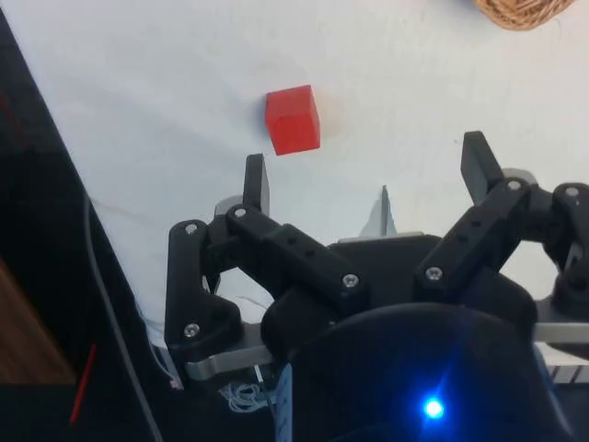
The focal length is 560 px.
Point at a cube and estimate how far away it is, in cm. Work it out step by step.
Location: (293, 121)
Edge pixels: (285, 89), (298, 152)
Size in pixels = √((298 − 285)² + (152 − 89)²) = 64 px
True size ≈ 6.8 cm
Depth = focal length × true size ÷ size in pixels = 560 × 6.8 ÷ 64 = 59.5 cm
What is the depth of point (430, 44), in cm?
56.6
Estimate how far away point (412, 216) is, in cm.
73.7
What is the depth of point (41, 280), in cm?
132.1
